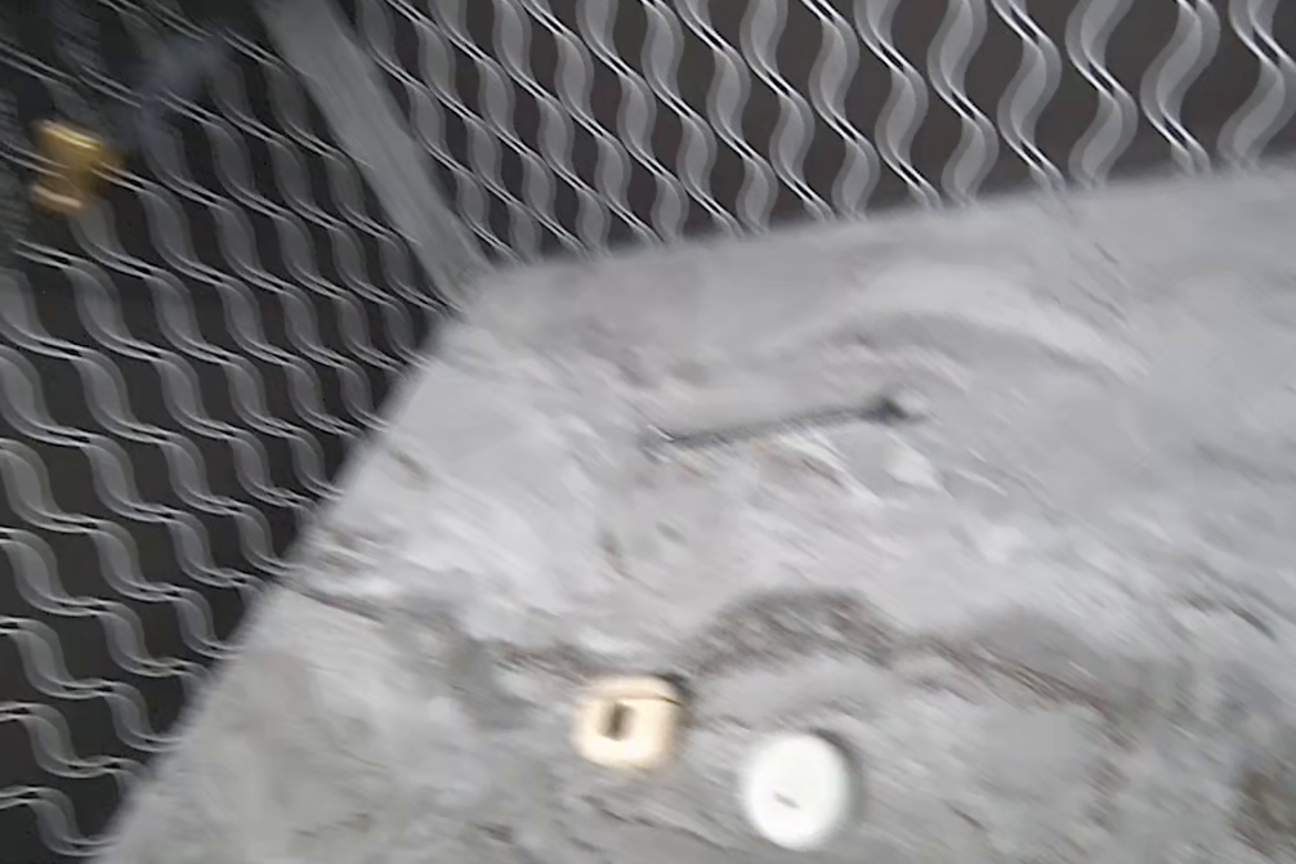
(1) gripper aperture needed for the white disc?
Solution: 4.9 centimeters
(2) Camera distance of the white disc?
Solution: 38.3 centimeters
